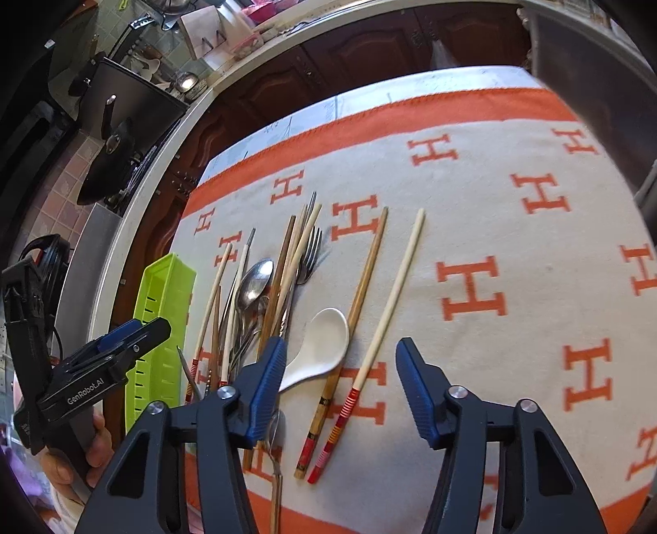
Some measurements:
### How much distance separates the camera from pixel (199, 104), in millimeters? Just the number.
564

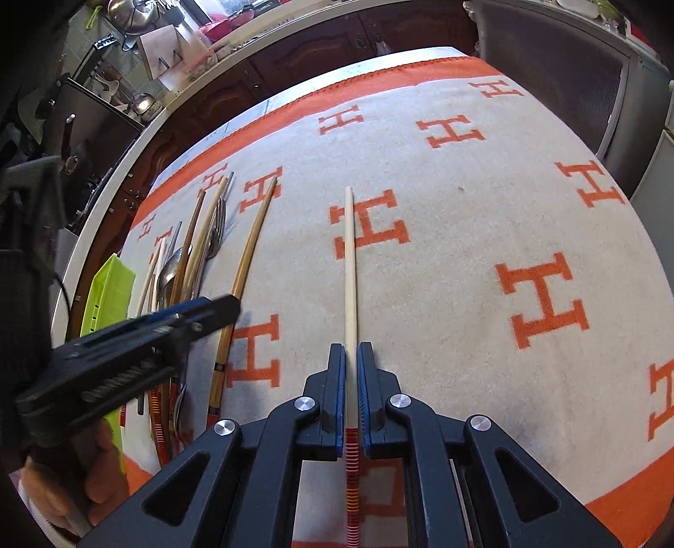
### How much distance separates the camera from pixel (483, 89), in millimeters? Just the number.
181

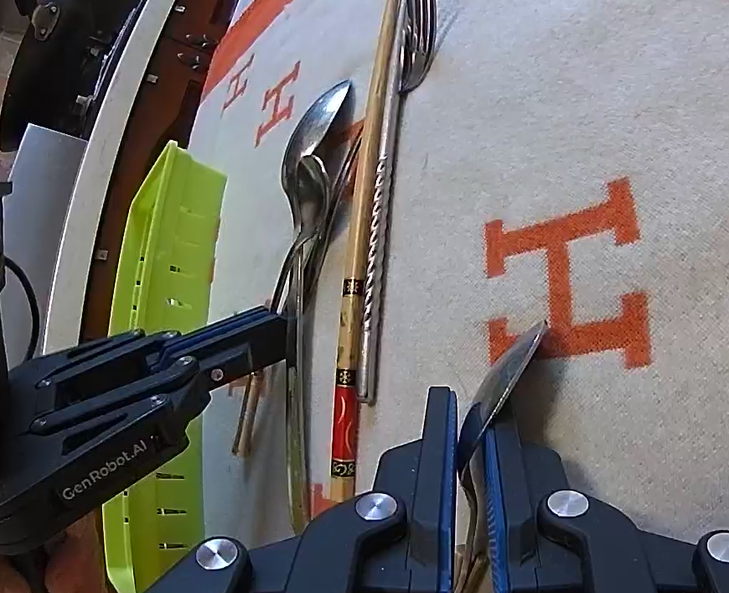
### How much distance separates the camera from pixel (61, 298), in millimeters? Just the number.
467

